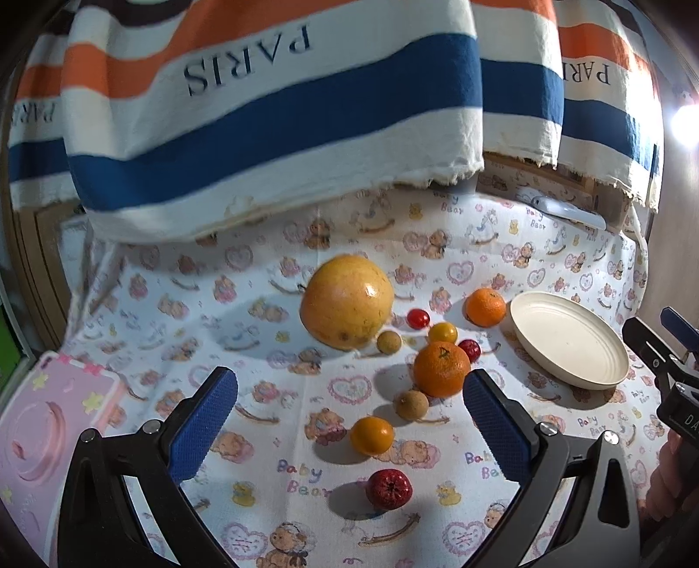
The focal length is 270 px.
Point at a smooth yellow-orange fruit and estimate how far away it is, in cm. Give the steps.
Pixel: (348, 296)
Endpoints: (312, 277), (380, 327)
Span in the image = sqrt((380 - 312)^2 + (327 - 277)^2) = 84 px
Physical span ≈ 7.1 cm
Distance = focal length * physical span / span in the image = 270 * 7.1 / 84 = 22.8 cm
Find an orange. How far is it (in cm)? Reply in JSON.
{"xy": [486, 308], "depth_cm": 27.8}
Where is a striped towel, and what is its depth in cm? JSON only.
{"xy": [207, 115], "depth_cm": 17.8}
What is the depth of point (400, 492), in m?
0.118
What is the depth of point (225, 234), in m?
0.278
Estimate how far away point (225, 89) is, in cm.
17.0
